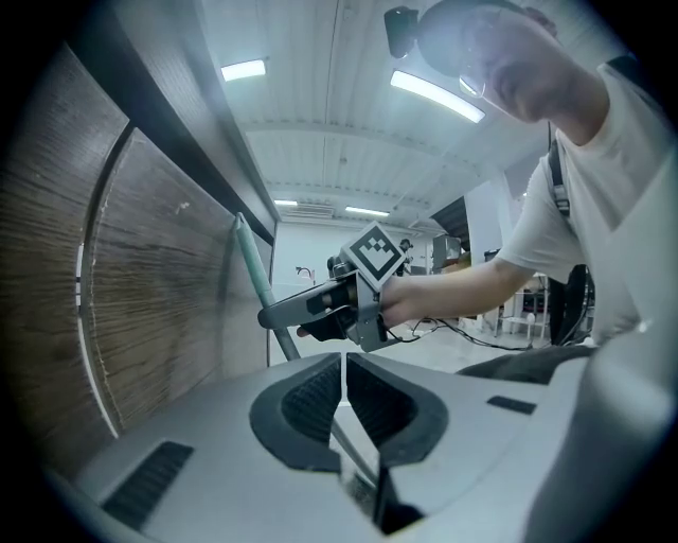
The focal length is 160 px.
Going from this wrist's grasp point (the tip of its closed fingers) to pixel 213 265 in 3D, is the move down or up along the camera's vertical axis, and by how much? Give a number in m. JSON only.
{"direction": "up", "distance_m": 0.062}

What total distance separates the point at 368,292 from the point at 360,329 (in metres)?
0.052

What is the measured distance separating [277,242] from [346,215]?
2.373 meters

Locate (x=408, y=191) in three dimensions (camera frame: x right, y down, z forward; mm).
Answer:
(1534, -1941, 3393)

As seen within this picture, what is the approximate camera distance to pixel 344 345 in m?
1.483

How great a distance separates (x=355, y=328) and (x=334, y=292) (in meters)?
0.056

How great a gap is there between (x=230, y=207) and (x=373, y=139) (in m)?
2.633

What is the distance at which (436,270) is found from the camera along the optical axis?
374.6 centimetres

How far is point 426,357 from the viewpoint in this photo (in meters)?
1.190

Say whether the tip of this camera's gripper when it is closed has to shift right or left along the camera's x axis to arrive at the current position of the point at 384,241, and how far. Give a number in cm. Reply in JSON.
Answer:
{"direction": "right", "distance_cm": 4.2}

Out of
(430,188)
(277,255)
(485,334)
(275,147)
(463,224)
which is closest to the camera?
(485,334)

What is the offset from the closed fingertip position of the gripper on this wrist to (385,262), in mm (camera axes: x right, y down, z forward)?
(42, -66, 78)

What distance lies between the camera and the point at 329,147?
7.779ft

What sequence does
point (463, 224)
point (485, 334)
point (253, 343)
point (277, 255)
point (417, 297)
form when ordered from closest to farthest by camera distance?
point (417, 297), point (253, 343), point (485, 334), point (463, 224), point (277, 255)

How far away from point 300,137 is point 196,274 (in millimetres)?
3047

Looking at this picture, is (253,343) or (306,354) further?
(306,354)

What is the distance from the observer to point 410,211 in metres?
4.292

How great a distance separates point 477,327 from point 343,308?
2.710 meters

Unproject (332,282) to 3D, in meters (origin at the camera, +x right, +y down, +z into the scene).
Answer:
(-0.013, 0.011, 0.185)

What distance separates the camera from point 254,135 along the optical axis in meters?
1.778

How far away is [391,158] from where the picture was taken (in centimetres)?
251.5

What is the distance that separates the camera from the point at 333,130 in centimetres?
185.5

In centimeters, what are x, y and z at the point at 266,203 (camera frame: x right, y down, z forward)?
(-16.3, -14.9, 30.3)

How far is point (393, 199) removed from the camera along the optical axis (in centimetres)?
376.4

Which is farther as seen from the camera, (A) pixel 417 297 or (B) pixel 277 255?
(B) pixel 277 255

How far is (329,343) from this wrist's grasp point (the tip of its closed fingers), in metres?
1.540

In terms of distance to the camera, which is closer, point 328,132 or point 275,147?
point 328,132
